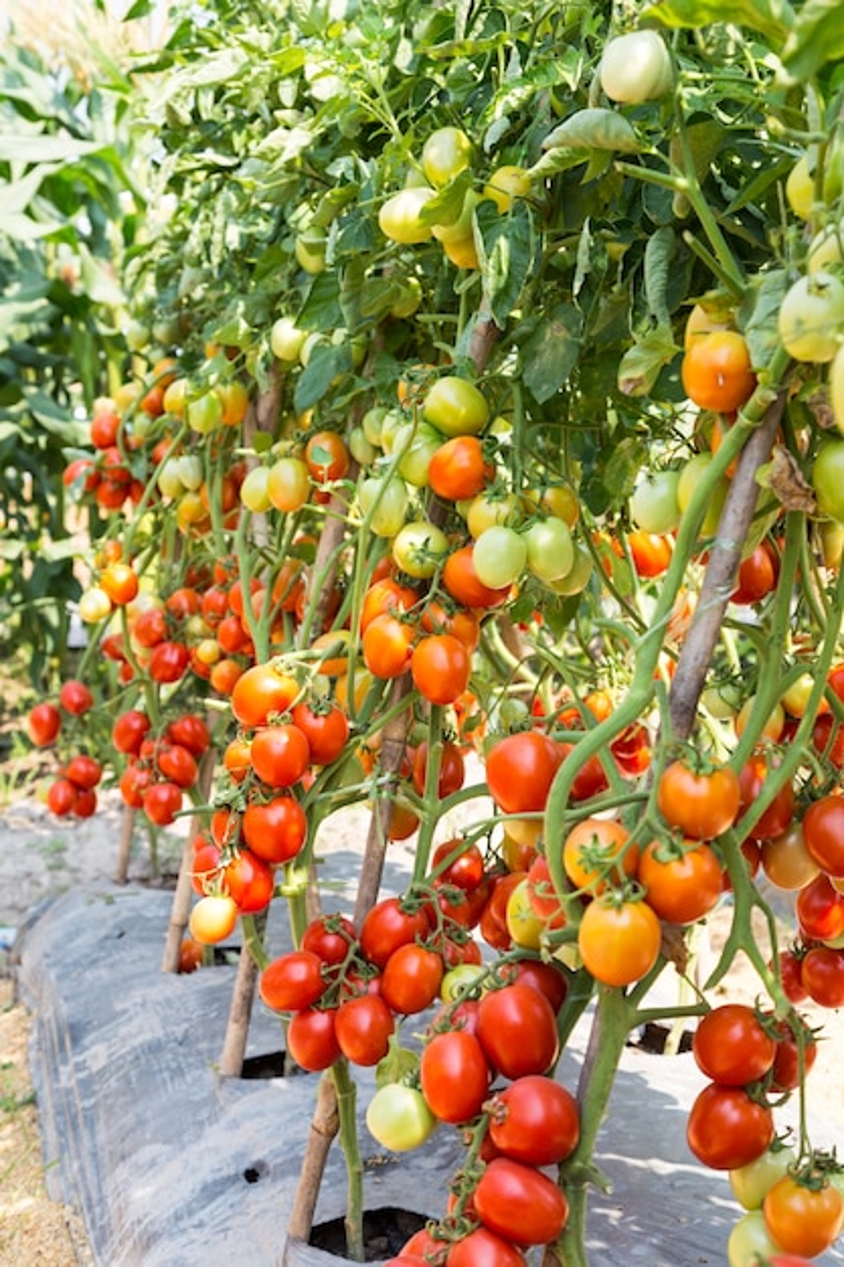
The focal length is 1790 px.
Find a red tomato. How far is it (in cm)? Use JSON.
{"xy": [517, 1031], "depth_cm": 110.1}
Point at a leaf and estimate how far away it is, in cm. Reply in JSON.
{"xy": [504, 256], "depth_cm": 120.2}
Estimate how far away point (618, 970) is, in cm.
100.3
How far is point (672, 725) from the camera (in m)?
1.068
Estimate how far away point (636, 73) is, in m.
1.018
